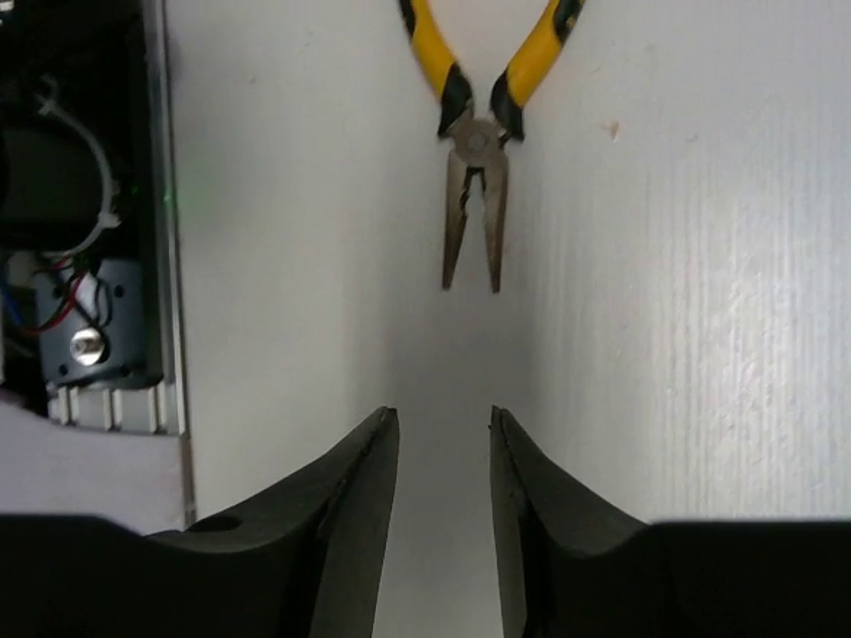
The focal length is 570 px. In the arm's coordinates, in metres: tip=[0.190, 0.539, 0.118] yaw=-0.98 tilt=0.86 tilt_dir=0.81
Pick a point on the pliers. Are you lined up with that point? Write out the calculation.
Pliers: pixel (481, 139)
Where the gripper would land, going straight down: (506, 385)
Gap right in the picture ≈ -0.009 m
Gap up in the picture ≈ 0.100 m
Picture right, in the arm's axes = (cos(yaw), sin(yaw)) = (cos(-0.98), sin(-0.98)) = (0.557, -0.830)
Picture up, in the arm's axes = (-sin(yaw), cos(yaw)) = (0.830, 0.557)
Move = gap right × picture right + gap up × picture up = -0.009 × (0.557, -0.830) + 0.100 × (0.830, 0.557) = (0.078, 0.063) m
Target = tip + move = (0.190, 0.539) + (0.078, 0.063) = (0.268, 0.602) m
Distance to move = √(0.078² + 0.063²) = 0.100 m
Lined up (within 0.02 m)? 0.100 ≥ 0.02, so no
